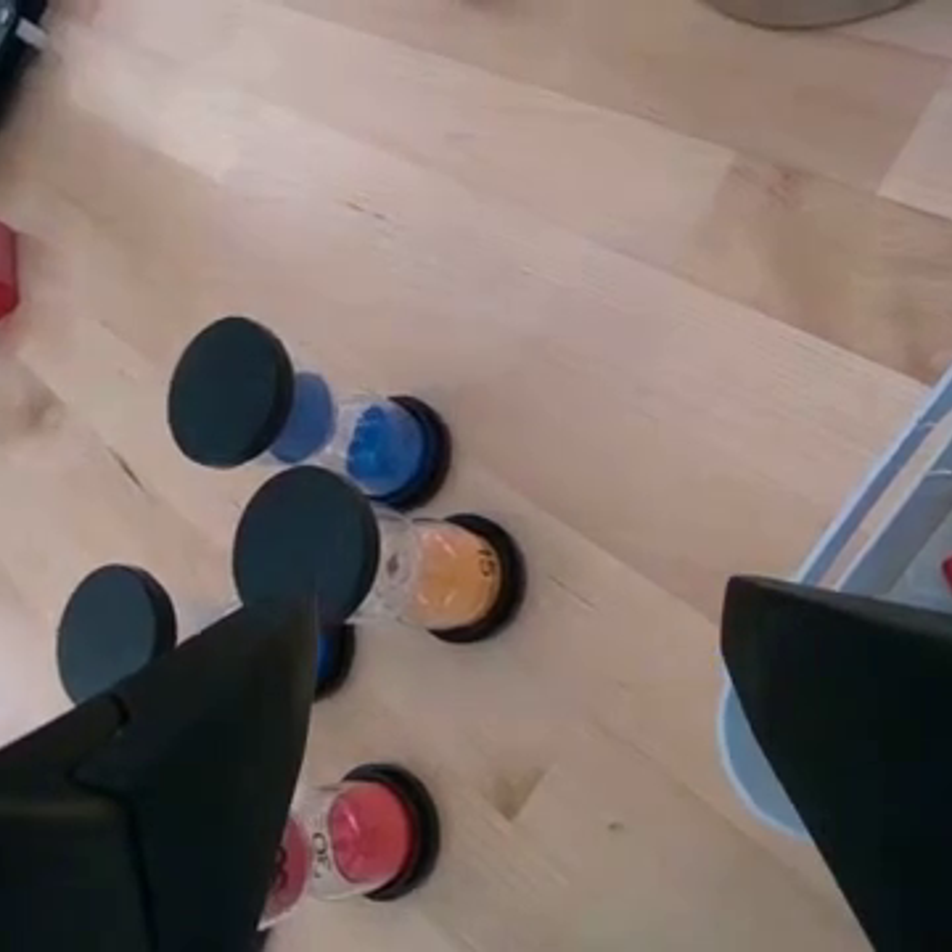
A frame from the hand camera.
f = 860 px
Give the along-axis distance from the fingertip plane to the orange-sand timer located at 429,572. 14.6 centimetres
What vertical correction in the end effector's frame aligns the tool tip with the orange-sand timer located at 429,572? 6.8 centimetres down
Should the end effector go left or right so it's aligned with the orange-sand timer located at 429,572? left
